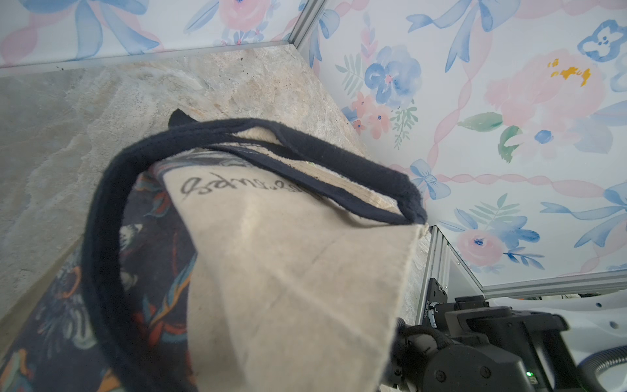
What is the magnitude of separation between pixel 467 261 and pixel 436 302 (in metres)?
0.280

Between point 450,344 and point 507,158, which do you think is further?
point 507,158

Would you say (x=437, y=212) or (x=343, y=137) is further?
(x=437, y=212)

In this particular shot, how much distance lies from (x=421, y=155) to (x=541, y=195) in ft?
0.975

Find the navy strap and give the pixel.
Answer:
(102, 237)

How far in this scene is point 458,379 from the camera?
145 mm

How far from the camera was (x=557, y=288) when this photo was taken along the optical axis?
2.033ft

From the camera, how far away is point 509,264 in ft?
2.218

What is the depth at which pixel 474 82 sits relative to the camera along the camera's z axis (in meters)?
0.515

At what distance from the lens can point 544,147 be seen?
0.507 m

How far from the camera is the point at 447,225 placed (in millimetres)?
713

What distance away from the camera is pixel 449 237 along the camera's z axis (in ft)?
2.402

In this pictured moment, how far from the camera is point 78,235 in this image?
22.9 centimetres

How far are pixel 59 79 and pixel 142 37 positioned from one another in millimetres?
134

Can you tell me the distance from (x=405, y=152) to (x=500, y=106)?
0.762ft

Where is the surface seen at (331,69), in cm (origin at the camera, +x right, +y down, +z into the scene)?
(6.6, -36.6, 66.1)

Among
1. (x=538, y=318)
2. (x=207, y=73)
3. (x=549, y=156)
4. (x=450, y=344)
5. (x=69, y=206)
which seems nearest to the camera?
(x=450, y=344)

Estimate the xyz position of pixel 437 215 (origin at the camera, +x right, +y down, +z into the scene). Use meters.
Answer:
(0.415, 0.050, 0.715)
